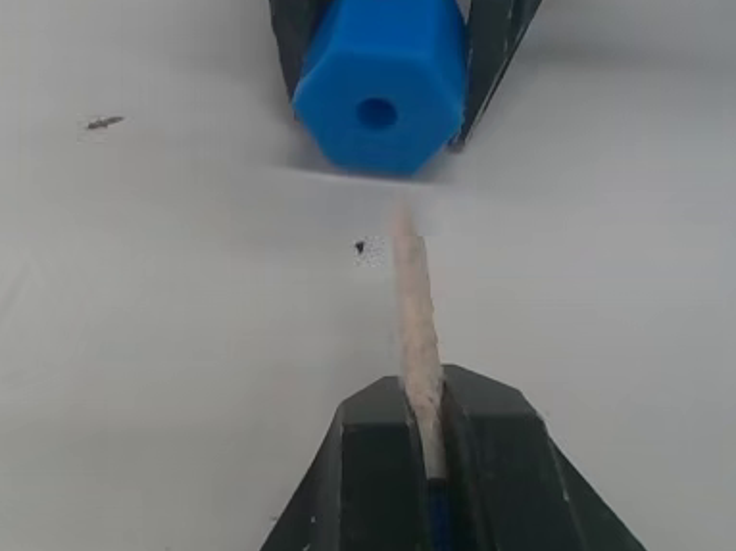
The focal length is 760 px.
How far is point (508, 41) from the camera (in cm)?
14.4
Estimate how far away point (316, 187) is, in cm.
15.0
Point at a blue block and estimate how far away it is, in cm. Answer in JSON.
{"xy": [381, 87], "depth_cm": 13.4}
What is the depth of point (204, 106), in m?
0.162
